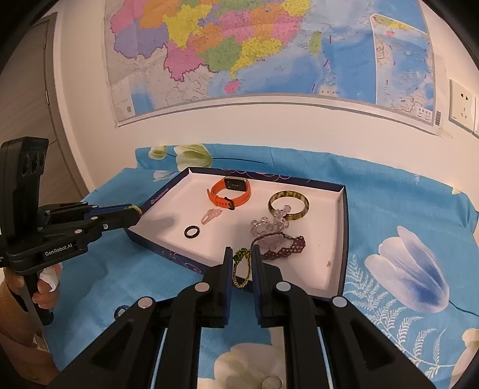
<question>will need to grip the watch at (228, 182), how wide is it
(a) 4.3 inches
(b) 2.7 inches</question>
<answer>b</answer>
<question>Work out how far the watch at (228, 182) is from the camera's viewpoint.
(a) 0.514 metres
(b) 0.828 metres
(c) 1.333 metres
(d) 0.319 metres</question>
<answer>d</answer>
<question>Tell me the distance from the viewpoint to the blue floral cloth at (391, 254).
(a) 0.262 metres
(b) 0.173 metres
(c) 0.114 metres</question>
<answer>b</answer>
